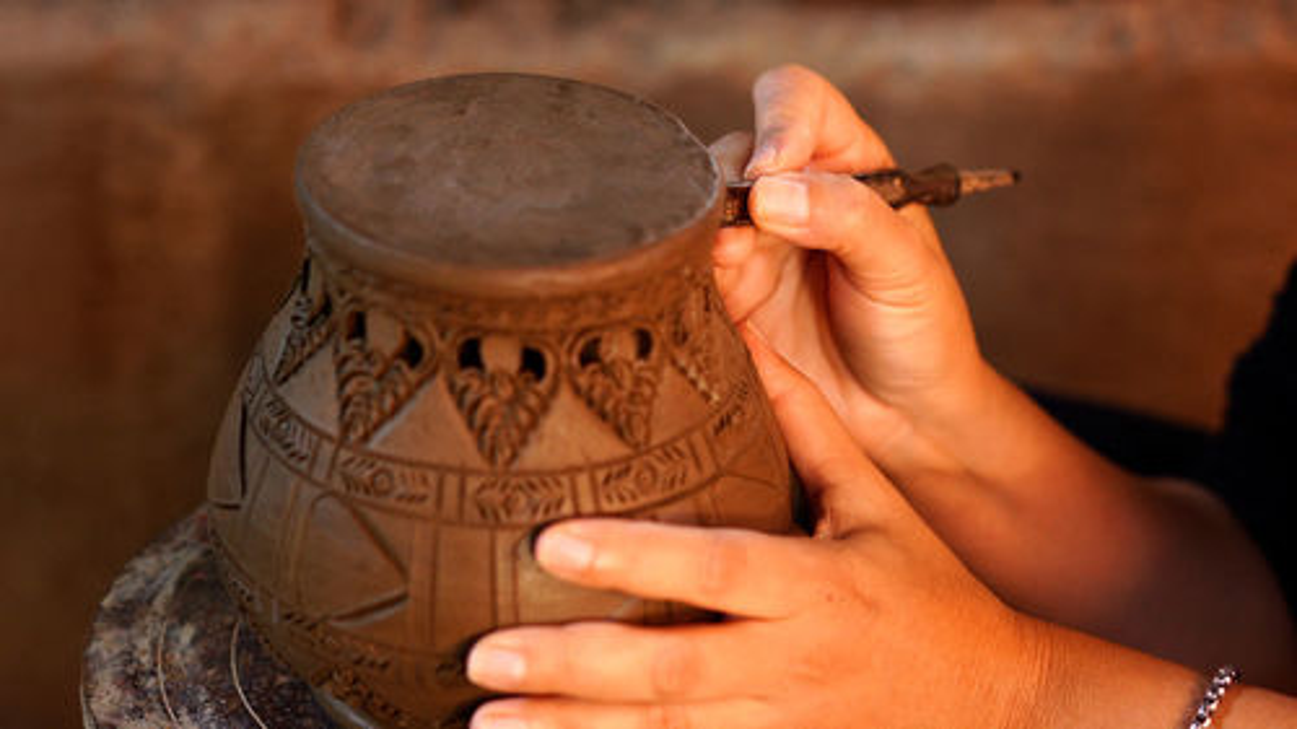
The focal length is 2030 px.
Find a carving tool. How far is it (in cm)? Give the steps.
Position in the image: (896, 188)
Edges: (727, 203), (1020, 175)
Size in pixels = √((1020 − 727)² + (203 − 175)²) = 294 px
True size ≈ 8.5 cm
Distance = focal length × true size / size in pixels = 2030 × 8.5 / 294 = 58.7 cm
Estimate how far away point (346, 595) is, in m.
0.468
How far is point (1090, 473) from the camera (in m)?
0.645
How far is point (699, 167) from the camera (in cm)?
48.4
